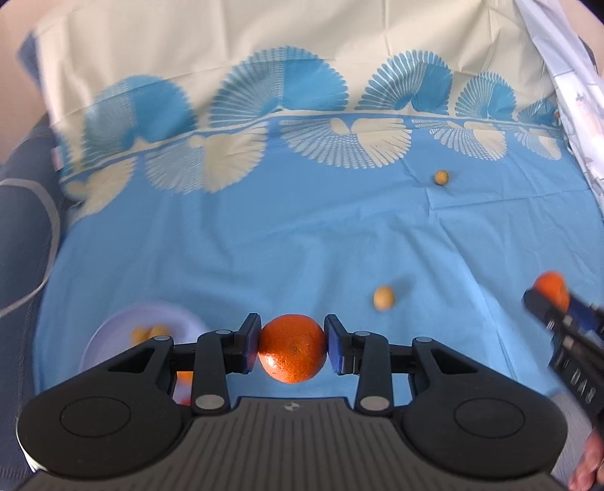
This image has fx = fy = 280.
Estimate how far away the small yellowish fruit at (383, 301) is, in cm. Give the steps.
Real size ≈ 2.8 cm
Endpoints: (381, 286), (385, 310)
Size in the image = √((385 − 381)² + (310 − 286)²) = 24 px
Depth = focal length × real size ÷ size in the image = 280 × 2.8 ÷ 24 = 32.7 cm
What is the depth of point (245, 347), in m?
0.100
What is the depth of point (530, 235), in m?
0.373
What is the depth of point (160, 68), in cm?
39.5
